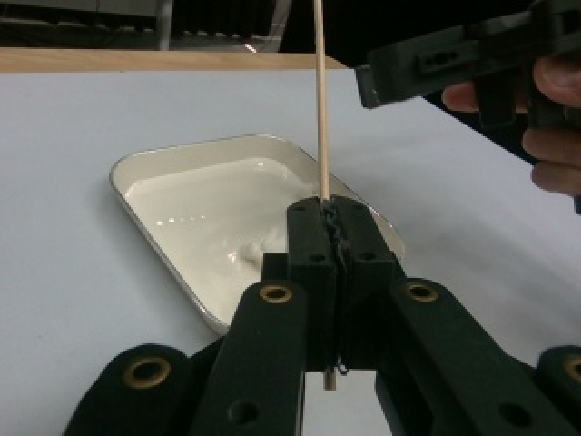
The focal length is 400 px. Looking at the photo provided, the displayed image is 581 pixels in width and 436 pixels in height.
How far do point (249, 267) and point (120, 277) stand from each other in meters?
0.07

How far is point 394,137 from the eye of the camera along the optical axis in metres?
0.44

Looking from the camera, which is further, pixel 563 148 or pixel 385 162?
pixel 385 162

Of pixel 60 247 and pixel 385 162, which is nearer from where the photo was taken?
pixel 60 247

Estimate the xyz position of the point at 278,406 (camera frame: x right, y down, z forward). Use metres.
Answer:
(-0.001, 0.023, 0.049)

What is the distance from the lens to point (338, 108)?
455 mm

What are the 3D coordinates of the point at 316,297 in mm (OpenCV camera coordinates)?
(5, 16, 79)

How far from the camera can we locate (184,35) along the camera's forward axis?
206.9 cm

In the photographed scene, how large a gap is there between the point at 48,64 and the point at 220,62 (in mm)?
199

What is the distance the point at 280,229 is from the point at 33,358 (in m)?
0.15

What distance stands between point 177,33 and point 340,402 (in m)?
2.22

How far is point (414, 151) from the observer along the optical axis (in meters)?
0.42

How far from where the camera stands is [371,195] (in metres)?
0.33

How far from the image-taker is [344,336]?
3.19 inches

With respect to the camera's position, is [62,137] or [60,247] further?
[62,137]

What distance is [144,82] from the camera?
14.34 inches

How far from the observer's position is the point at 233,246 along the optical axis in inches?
9.37
